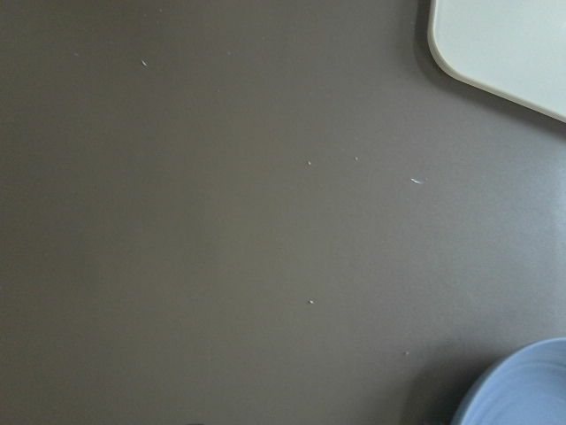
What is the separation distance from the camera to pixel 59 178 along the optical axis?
0.814 ft

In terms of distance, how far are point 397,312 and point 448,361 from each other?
5.4 centimetres

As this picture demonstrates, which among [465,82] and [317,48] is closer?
[317,48]

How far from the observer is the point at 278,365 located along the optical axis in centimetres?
26.6

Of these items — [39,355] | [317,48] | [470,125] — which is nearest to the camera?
[39,355]

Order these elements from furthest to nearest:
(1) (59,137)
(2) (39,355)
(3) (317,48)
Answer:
1. (3) (317,48)
2. (1) (59,137)
3. (2) (39,355)

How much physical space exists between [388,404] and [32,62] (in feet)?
1.06

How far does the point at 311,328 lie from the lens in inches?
10.91

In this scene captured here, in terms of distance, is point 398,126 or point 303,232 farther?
point 398,126

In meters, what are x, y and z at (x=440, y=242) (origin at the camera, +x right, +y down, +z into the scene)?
(0.122, 0.021, 0.318)

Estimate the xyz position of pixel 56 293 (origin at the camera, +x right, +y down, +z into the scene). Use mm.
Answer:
(-131, 45, 237)

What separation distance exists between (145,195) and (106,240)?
36 mm

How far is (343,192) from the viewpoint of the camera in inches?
11.86

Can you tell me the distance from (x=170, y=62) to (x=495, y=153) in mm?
270

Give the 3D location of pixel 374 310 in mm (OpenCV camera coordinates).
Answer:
(65, 68, 292)

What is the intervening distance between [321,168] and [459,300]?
0.479 ft

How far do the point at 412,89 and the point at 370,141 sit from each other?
0.205 ft

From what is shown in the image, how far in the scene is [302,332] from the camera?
275 millimetres

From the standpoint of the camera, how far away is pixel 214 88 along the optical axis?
0.938 ft

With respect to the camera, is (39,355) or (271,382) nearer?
(39,355)

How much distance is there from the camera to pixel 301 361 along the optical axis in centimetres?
27.1

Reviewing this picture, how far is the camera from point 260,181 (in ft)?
0.93

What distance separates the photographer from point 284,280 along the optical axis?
0.909 ft
